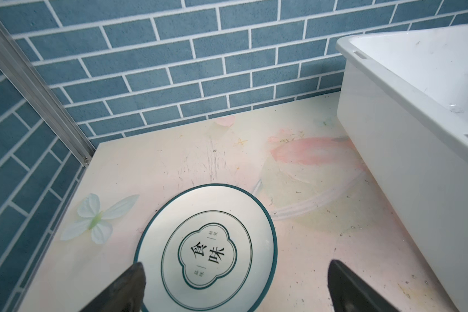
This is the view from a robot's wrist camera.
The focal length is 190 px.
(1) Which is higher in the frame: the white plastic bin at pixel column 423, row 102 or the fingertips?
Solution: the white plastic bin at pixel column 423, row 102
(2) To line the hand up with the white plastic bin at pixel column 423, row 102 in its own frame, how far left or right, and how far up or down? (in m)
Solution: right by 0.180 m and up by 0.056 m
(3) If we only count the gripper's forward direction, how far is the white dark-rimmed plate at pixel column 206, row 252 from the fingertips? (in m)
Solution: roughly 0.108 m
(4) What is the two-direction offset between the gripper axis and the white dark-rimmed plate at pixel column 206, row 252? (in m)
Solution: left by 0.035 m and down by 0.121 m
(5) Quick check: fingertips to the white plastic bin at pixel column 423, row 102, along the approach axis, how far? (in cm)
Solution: roughly 11.6 cm
